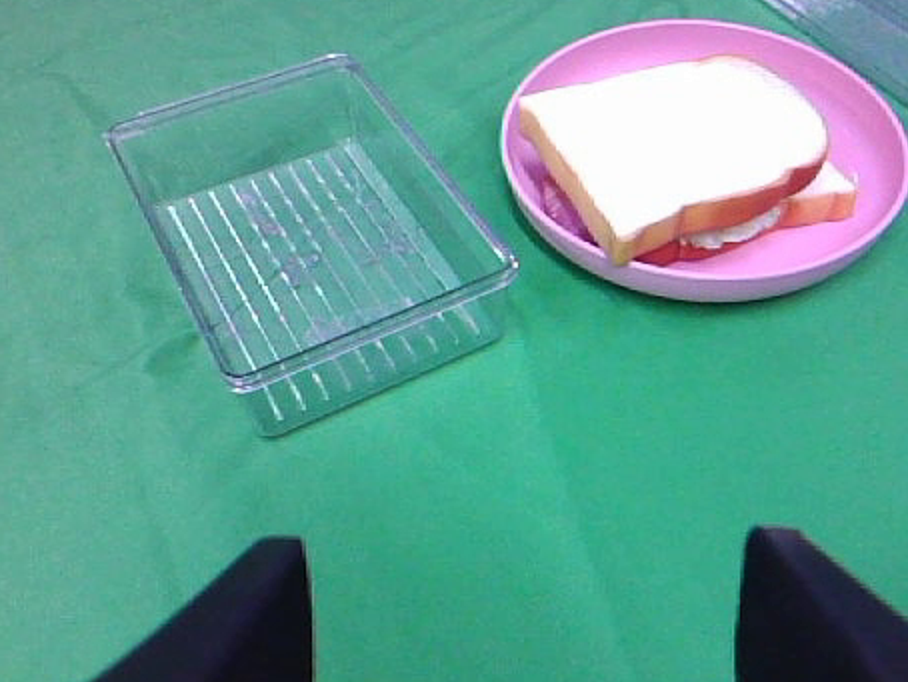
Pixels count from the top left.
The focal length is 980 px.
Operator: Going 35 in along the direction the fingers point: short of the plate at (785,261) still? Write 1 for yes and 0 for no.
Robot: 0
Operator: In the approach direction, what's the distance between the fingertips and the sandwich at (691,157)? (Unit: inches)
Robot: 15.0
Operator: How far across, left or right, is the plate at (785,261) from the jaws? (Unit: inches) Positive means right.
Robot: 5.4
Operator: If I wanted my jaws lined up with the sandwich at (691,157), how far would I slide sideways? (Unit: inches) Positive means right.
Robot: 3.5
